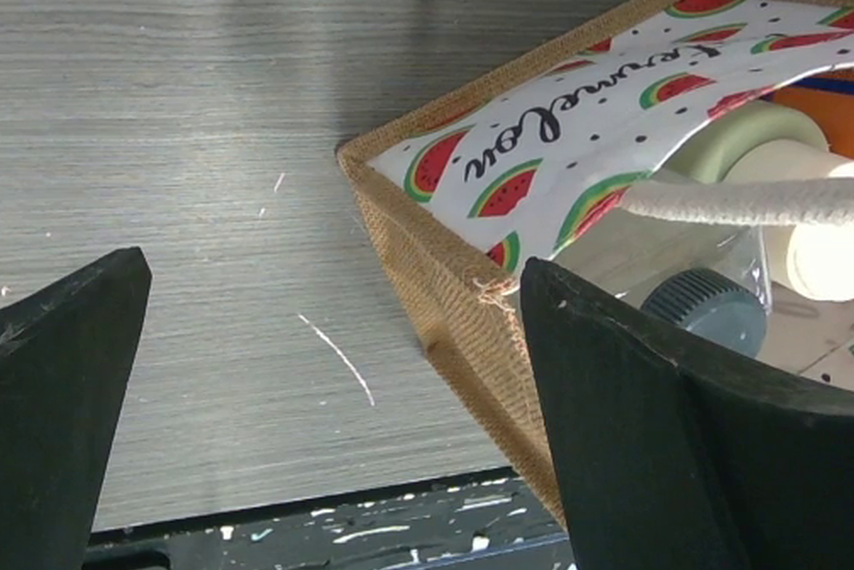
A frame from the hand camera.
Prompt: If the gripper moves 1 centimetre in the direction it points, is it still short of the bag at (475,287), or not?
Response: yes

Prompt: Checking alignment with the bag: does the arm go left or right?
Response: right

